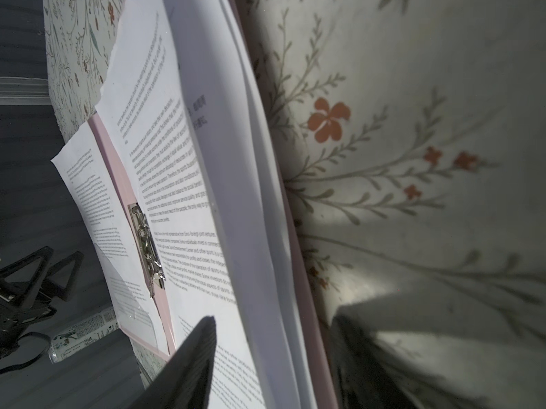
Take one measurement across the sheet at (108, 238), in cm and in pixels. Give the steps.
True span ≈ 31.0 cm
Opposite edges: (69, 141), (152, 347)
Span in the image = √((152 − 69)² + (347 − 141)²) = 222 px
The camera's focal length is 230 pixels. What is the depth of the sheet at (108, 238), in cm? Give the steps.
Distance = focal length × true span ÷ span in the image = 230 × 31.0 ÷ 222 = 32.1 cm
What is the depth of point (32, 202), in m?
0.596
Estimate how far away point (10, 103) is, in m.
0.592
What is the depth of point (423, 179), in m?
0.061
